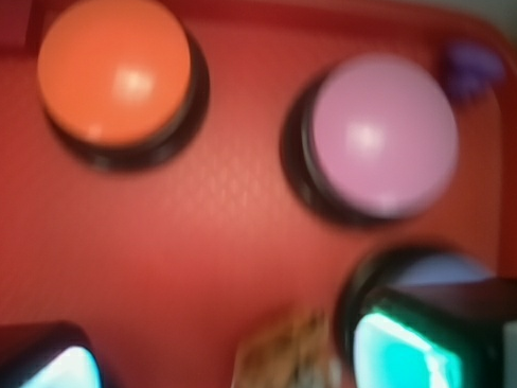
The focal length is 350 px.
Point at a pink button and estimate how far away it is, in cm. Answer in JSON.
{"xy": [382, 119], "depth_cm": 15.1}
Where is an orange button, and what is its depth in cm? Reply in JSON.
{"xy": [114, 58], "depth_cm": 15.0}
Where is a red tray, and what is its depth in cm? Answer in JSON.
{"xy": [171, 259], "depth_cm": 17.6}
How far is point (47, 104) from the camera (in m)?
0.149
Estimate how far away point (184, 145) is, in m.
0.178
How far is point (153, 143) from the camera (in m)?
0.157
